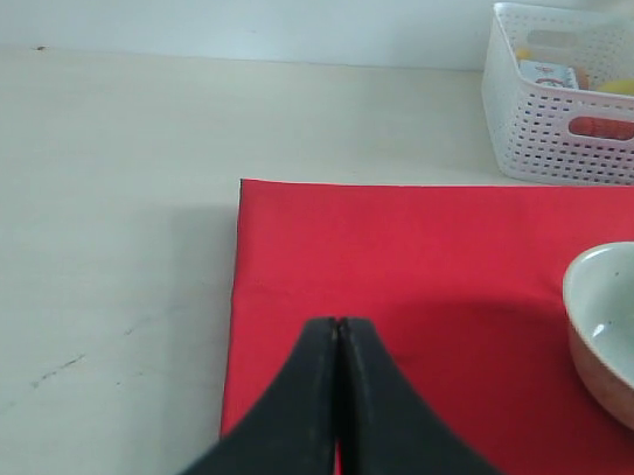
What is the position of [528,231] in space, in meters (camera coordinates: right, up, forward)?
(0.149, 0.004, 0.401)

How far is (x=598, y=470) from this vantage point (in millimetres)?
275

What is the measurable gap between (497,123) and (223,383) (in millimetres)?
345

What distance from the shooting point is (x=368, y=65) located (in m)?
0.66

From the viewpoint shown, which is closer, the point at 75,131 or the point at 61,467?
the point at 61,467

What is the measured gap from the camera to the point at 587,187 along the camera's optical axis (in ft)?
1.44

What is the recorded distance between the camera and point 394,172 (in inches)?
19.06

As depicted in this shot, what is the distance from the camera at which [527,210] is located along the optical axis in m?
0.42

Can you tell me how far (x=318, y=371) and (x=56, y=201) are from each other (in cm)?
38.9

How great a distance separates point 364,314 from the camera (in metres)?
0.34

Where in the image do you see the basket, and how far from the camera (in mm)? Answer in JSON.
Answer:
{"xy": [572, 127], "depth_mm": 446}

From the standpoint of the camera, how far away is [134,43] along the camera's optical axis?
637 mm

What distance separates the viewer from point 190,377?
0.32 m

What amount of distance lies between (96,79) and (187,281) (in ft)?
1.04

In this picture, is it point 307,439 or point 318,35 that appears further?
point 318,35

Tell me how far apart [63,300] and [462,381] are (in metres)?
0.24

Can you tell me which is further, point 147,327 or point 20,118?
point 20,118

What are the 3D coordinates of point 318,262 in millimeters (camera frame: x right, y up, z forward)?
(1, -16, 369)
